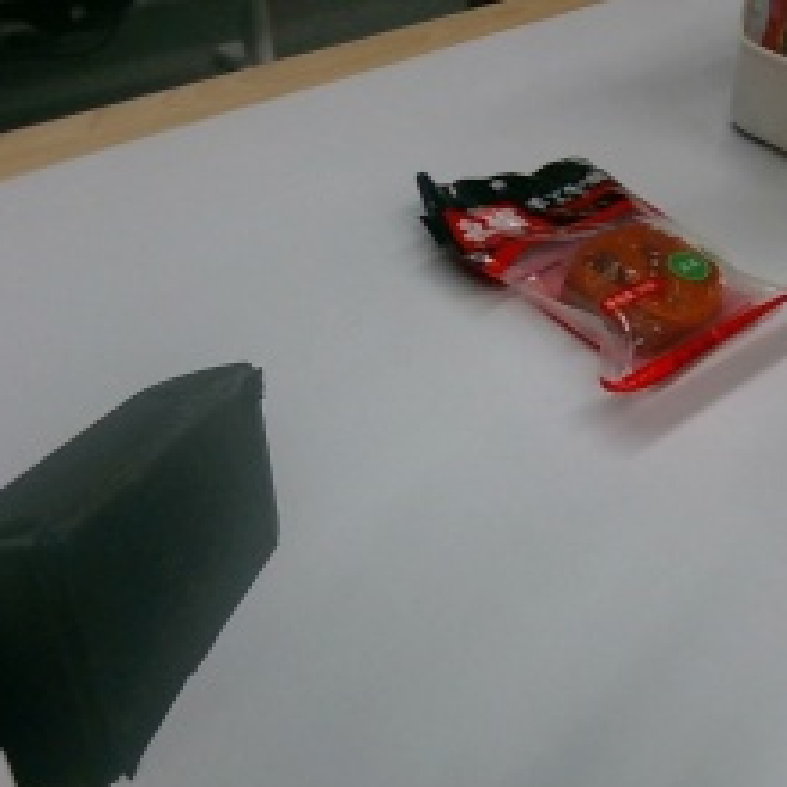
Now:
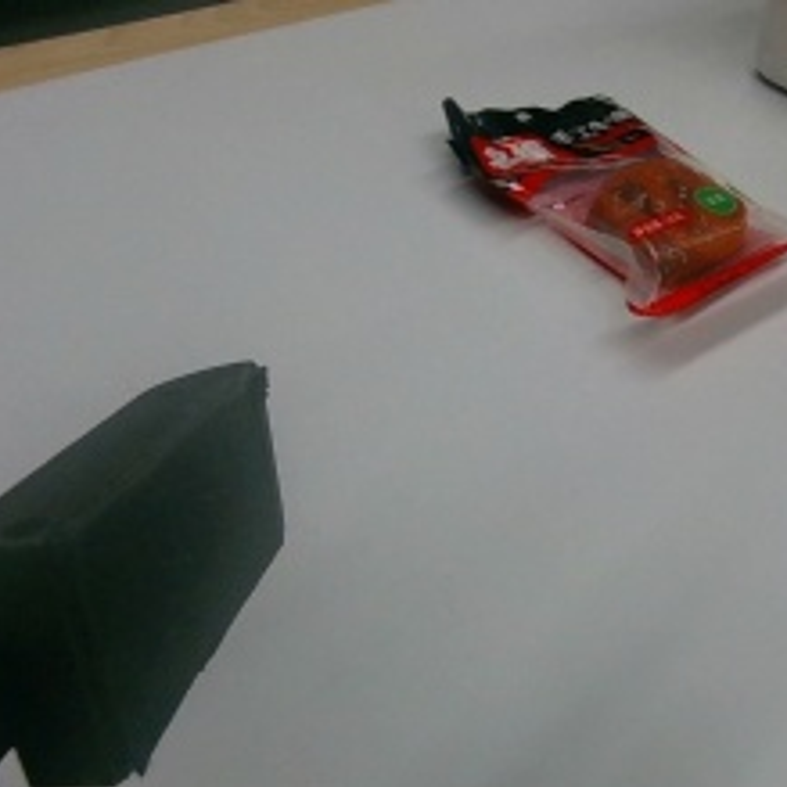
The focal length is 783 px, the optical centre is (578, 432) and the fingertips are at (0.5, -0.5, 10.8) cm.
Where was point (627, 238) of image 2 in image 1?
[598, 312]
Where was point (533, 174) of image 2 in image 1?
[507, 245]
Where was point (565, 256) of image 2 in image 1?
[540, 327]
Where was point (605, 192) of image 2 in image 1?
[578, 262]
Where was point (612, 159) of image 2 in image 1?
[586, 226]
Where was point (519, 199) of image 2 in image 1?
[492, 273]
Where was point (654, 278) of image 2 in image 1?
[628, 348]
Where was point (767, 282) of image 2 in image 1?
[745, 344]
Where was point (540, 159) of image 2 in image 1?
[515, 229]
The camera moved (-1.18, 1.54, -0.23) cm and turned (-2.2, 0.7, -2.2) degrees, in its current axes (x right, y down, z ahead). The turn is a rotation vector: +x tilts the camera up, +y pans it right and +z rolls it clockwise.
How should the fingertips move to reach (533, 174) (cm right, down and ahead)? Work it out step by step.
Same point in image 1: (507, 245)
Lens distortion: small
Corrected for the turn = (507, 245) rotated by (2.2, -0.7, 2.2) degrees = (504, 210)
Disparity in y = 210 - 174 = 36 px
Pixels from centre = 210 - 432 = -222 px
Depth = (focal length · move down - pixels from centre · move ahead) / disparity = (783 · 1.54 - (-222) · (-0.23)) / 36 = (1205.82 - 51.06) / 36 = 1154.76 / 36 = 32.1 cm
Right of the camera = (x - centre x) · depth / focal length = (533 - 578) · 32.1 / 783 = -1.8 cm
Down from the camera = (y - centre y) · depth / focal length = (174 - 432) · 32.1 / 783 = -10.6 cm
Offset = (right, down, depth) - fingertips = (-1.8, -10.6, 32.1) - (0.5, -0.5, 10.8) = (-2.3, -10.1, 21.3) cm
Between the fingers? no
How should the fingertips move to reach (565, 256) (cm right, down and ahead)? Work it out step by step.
Same point in image 1: (540, 327)
Lens distortion: small
Corrected for the turn = (540, 327) rotated by (2.2, -0.7, 2.2) degrees = (535, 295)
Disparity in y = 295 - 256 = 39 px
Pixels from centre = 295 - 432 = -137 px
Depth = (focal length · move down - pixels from centre · move ahead) / disparity = (783 · 1.54 - (-137) · (-0.23)) / 39 = (1205.82 - 31.51) / 39 = 1174.31 / 39 = 30.1 cm
Right of the camera = (x - centre x) · depth / focal length = (565 - 578) · 30.1 / 783 = -0.5 cm
Down from the camera = (y - centre y) · depth / focal length = (256 - 432) · 30.1 / 783 = -6.8 cm
Offset = (right, down, depth) - fingertips = (-0.5, -6.8, 30.1) - (0.5, -0.5, 10.8) = (-1.0, -6.3, 19.3) cm
Between the fingers? no
